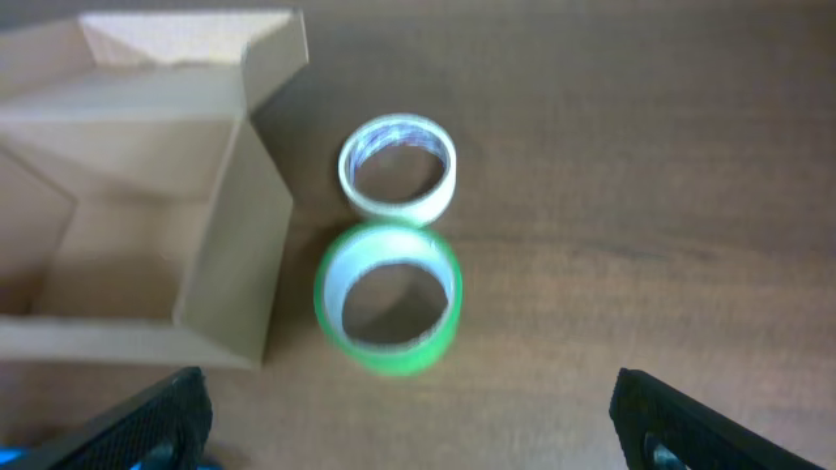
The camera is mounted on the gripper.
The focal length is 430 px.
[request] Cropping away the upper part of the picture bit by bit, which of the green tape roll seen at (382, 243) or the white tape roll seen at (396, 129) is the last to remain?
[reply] The green tape roll.
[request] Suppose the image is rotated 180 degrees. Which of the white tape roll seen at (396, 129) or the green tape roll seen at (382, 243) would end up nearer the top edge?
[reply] The green tape roll.
